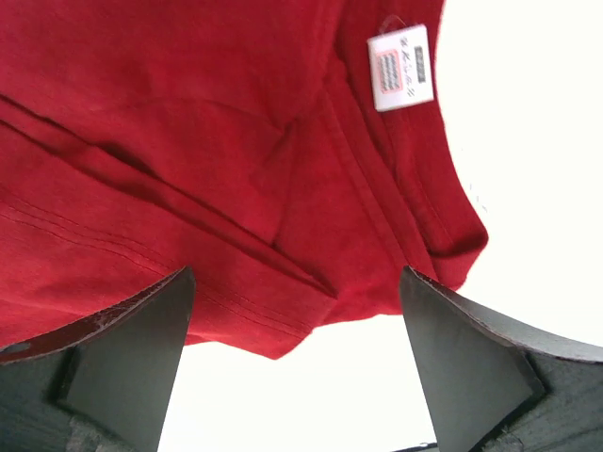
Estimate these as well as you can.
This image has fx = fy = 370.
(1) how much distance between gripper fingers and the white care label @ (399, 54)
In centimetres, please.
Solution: Roughly 9.4 centimeters.
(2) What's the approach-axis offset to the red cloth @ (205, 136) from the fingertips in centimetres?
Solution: About 3.3 centimeters, forward only.
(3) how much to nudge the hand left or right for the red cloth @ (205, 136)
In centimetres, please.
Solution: My estimate is 3.2 centimeters left.
